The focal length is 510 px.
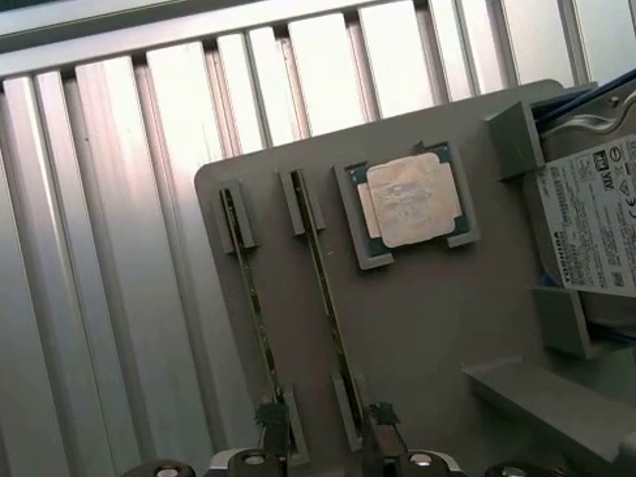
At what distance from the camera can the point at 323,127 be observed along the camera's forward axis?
284 millimetres

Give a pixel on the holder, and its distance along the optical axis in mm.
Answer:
(434, 326), 273 mm

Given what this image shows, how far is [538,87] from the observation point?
0.941 ft

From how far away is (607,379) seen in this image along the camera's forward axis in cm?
28.4

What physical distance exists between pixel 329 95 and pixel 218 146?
2.64 inches

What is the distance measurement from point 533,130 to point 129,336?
0.23 m

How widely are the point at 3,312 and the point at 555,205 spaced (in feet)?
0.95

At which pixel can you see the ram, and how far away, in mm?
[329, 279], 270 mm

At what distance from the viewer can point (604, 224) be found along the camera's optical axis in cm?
21.5

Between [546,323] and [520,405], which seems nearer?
[520,405]

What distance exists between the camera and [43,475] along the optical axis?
0.27 metres

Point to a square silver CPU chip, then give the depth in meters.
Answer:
(405,200), 0.263 meters

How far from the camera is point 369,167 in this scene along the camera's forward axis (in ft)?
0.87

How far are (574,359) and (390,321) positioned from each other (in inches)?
4.02

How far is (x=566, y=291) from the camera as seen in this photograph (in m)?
0.25

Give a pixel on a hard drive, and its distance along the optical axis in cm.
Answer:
(615, 237), 21.0 cm

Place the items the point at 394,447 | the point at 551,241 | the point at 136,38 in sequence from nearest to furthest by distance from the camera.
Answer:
the point at 394,447 → the point at 551,241 → the point at 136,38

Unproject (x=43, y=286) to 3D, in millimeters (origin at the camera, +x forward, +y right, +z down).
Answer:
(273, -151, 26)

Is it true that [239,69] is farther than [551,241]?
Yes

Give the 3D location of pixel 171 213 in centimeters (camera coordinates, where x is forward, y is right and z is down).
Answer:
(28.0, -8.1, -1.4)

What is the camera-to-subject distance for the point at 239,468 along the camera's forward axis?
0.334 ft
